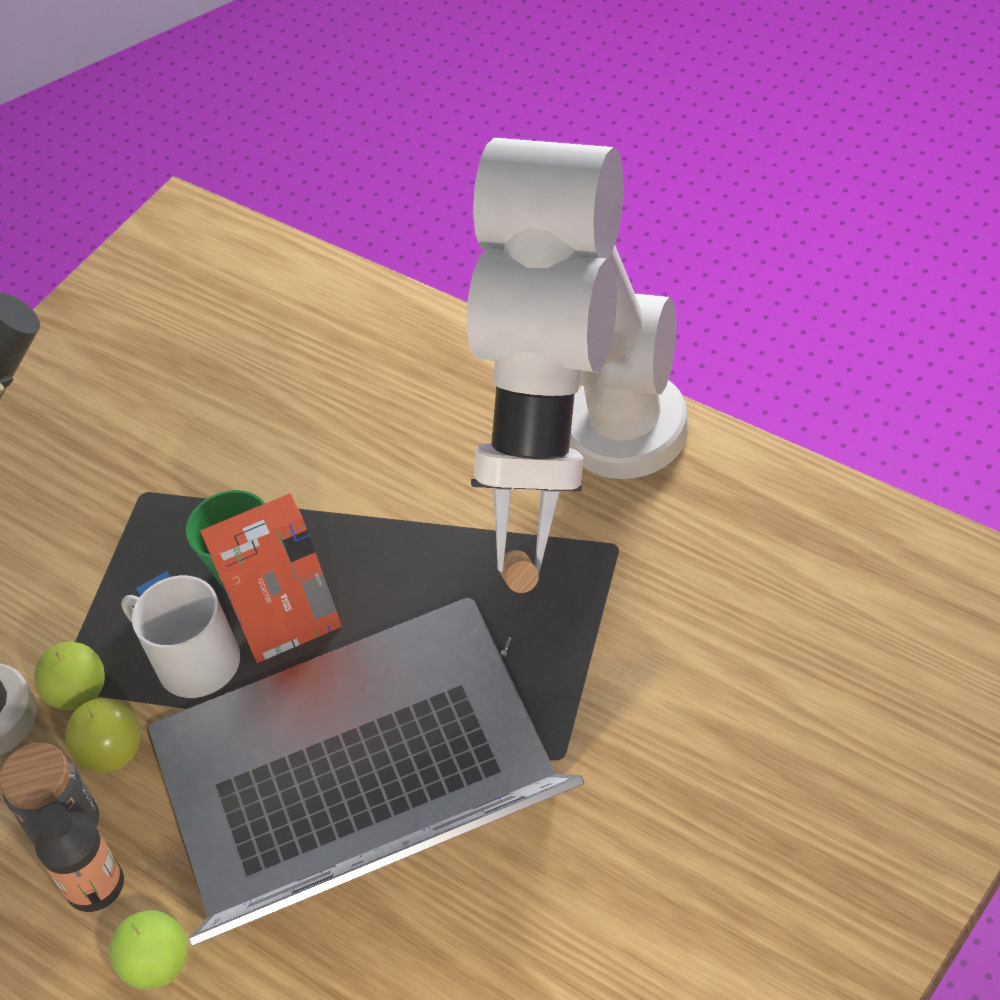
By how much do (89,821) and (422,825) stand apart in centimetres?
31.4

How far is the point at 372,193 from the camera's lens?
3.90 m

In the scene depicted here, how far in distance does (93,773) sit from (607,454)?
2.062 feet

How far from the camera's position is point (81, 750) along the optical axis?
6.643ft

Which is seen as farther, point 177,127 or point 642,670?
point 177,127

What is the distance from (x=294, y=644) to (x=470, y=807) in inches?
11.20

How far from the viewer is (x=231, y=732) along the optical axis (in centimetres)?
206.2

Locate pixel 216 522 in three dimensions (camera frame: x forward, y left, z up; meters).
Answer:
(2.177, 0.301, -0.024)

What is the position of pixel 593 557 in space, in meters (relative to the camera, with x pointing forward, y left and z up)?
(2.145, -0.098, -0.060)

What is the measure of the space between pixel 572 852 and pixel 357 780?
227 millimetres

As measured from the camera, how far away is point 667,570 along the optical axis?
2.12 m

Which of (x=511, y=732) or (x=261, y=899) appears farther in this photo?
(x=511, y=732)

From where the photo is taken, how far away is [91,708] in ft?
6.69

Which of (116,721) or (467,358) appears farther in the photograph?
(467,358)

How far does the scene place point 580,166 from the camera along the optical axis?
1779 millimetres

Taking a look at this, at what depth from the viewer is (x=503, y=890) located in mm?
1921

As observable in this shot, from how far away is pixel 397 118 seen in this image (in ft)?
13.18
